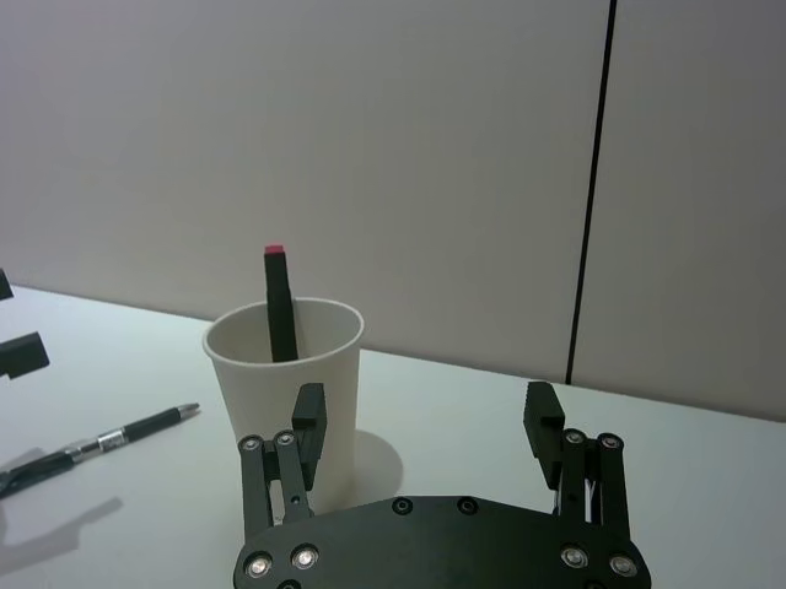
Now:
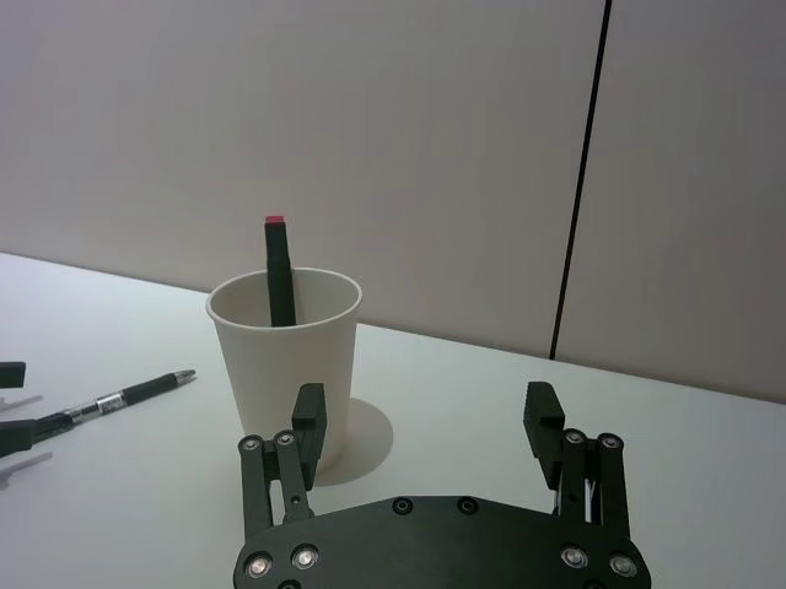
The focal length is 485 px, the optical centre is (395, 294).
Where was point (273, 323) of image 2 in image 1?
[274, 357]
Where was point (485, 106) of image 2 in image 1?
[486, 128]
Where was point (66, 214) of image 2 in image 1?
[73, 247]
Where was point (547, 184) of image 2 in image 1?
[552, 205]
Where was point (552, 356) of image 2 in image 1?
[567, 381]
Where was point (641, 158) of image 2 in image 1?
[648, 176]
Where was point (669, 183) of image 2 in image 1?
[678, 200]
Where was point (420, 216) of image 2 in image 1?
[424, 240]
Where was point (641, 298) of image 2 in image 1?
[655, 319]
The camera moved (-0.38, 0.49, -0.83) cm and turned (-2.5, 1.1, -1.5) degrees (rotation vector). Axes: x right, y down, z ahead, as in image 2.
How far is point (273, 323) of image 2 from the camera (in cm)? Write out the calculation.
Match in image 1: (274, 357)
Lens distortion: small
Without the rotation = (274, 357) rotated by (2.5, -1.1, 1.5) degrees = (263, 333)
Disparity in x = 263 − 273 = -10 px
Pixels from centre = 263 − 395 = -132 px
Depth = (focal length × move right − pixels from centre × move ahead) / disparity = (485 × (-0.38) − (-132) × (-0.83)) / (-10) = (-184.3 − 109.56) / (-10) = -293.86 / (-10) = 29.4 cm
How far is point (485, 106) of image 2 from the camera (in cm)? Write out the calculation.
Match in image 1: (486, 128)
Lens distortion: small
Without the rotation = (486, 128) rotated by (2.5, -1.1, 1.5) degrees = (482, 107)
Disparity in x = 482 − 485 = -3 px, too small to triangulate
Depth ≈ 38.0 cm
